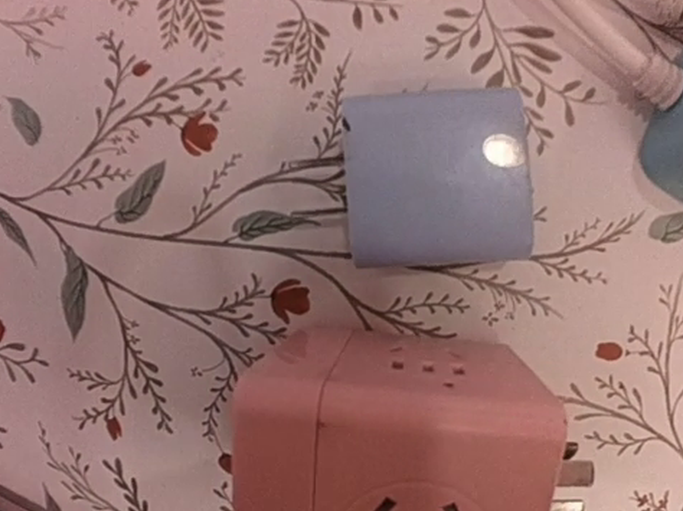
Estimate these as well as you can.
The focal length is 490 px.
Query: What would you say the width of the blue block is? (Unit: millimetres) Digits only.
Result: 41
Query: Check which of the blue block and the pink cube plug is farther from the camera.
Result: blue block
